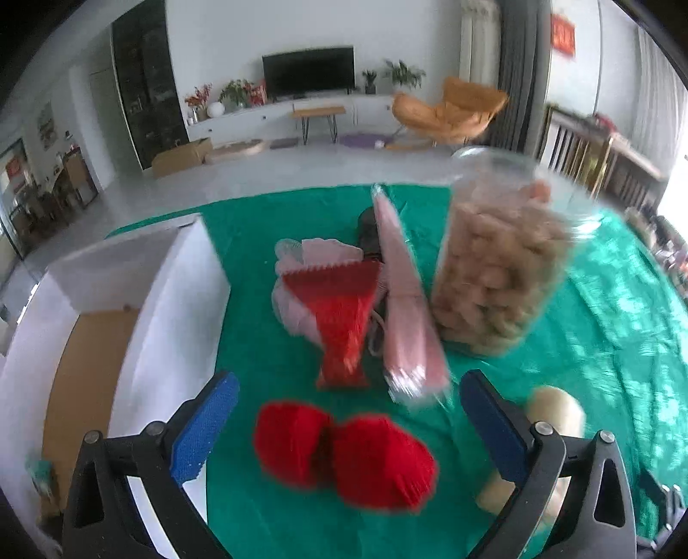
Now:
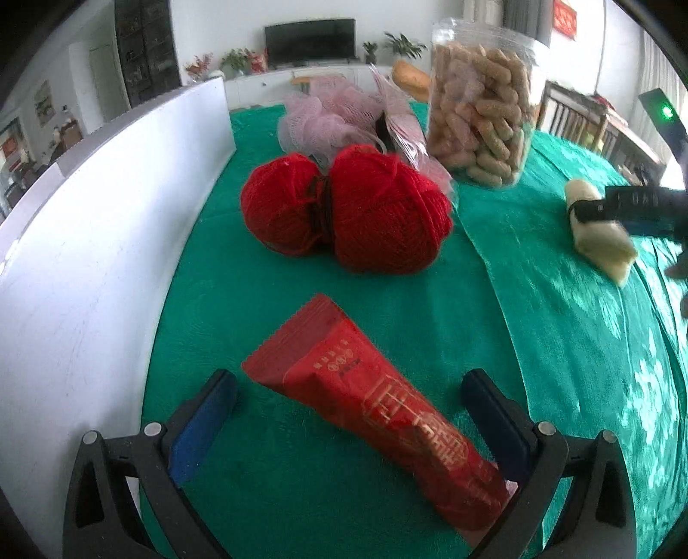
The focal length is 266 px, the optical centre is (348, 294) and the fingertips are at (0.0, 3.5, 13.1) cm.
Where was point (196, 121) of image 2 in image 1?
[182, 301]
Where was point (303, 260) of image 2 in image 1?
[305, 490]
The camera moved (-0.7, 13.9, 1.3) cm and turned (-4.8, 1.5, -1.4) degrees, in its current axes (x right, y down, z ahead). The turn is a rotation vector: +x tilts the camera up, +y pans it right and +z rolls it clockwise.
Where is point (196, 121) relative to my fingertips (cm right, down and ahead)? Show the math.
In image 1: (182, 301)
Lens distortion: too large to triangulate
Estimated depth ~ 15.5 cm
Right of the camera ~ -12.4 cm
Down from the camera ~ -14.1 cm
From the fingertips = (right, down, depth) - fingertips = (-12.4, -14.1, 15.5) - (0.0, 3.5, 13.1) = (-12.4, -17.6, 2.4) cm
Would the fingertips close on that exact spot? no
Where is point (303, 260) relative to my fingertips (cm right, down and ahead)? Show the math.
In image 1: (305, 490)
Lens distortion: too large to triangulate
Estimated depth ~ 15.0 cm
Right of the camera = (x - centre x) * depth / focal length = (303 - 348) * 15.0 / 266 = -2.5 cm
Down from the camera = (y - centre y) * depth / focal length = (260 - 294) * 15.0 / 266 = -1.9 cm
From the fingertips = (right, down, depth) - fingertips = (-2.5, -1.9, 15.0) - (0.0, 3.5, 13.1) = (-2.5, -5.4, 1.9) cm
Would the fingertips close on that exact spot? no
